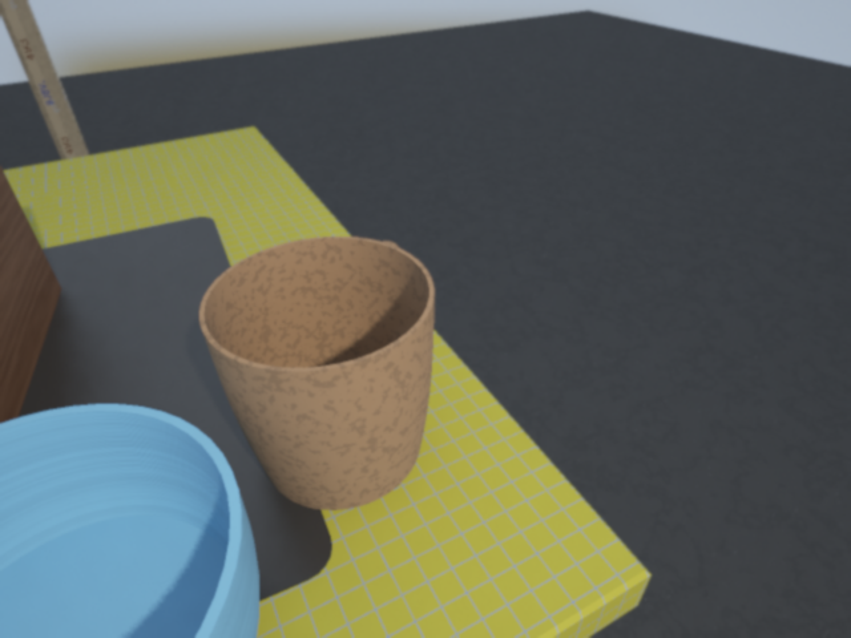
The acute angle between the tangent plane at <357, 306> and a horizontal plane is 87°.
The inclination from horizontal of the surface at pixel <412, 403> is 86°.
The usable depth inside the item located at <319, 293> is 84 mm.
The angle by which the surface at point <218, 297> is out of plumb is 1°.
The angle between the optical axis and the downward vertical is 52°.
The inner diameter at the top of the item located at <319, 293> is 85 mm.
